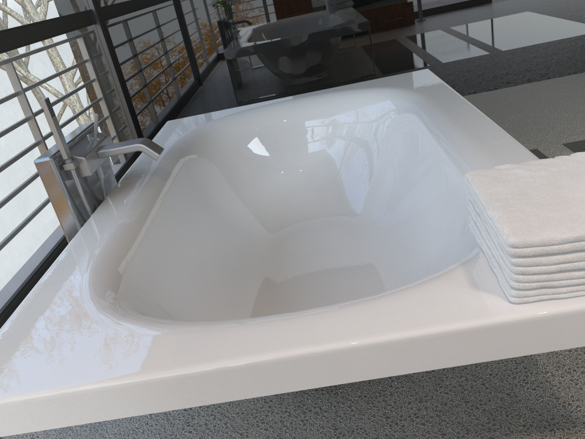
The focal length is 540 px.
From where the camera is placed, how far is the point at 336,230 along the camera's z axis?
2.34m

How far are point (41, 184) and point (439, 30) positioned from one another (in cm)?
287

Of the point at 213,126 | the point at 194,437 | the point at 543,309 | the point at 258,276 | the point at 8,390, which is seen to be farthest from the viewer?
the point at 213,126

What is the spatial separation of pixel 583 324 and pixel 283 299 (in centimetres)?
117

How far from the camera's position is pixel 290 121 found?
2.55 m

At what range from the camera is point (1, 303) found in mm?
4005

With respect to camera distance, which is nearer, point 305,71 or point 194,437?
point 194,437

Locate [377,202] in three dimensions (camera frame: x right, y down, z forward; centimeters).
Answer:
(37, -7, 233)

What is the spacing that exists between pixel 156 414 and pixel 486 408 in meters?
0.92

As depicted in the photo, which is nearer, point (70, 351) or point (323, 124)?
point (70, 351)

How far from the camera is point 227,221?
2275 mm

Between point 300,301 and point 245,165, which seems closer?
point 300,301

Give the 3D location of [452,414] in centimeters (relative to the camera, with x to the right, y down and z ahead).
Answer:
(40, 49, 137)

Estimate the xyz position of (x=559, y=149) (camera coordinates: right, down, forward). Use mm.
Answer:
(1333, -351, 2688)

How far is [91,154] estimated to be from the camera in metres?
1.77

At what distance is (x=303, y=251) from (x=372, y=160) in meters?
0.54

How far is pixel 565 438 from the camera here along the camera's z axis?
4.08 ft

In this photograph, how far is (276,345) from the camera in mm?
952

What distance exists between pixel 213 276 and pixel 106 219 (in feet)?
1.37

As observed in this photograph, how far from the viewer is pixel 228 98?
3.87 m

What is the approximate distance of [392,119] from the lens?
2331mm

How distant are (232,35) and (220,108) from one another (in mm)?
525

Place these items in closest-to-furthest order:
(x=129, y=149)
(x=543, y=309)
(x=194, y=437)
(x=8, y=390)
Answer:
(x=543, y=309) → (x=8, y=390) → (x=194, y=437) → (x=129, y=149)
